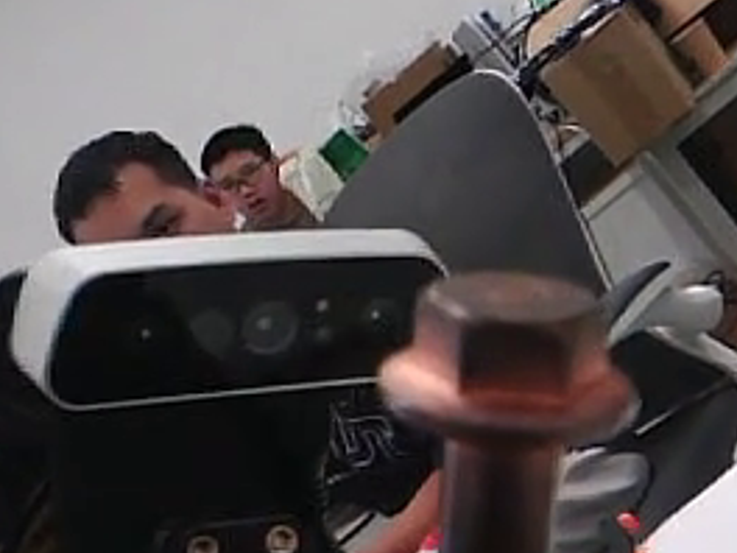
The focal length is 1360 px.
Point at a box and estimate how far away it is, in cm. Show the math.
Position in the image: (618, 79)
Endpoints: (582, 39), (665, 133)
Apparent size = √((665 − 582)² + (133 − 39)²) = 125 px
Physical size ≈ 18.3 cm
Distance = focal length × physical size ÷ apparent size = 1360 × 18.3 ÷ 125 = 199.1 cm
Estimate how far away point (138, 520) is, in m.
0.20
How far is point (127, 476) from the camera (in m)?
0.20
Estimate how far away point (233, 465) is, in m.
0.20
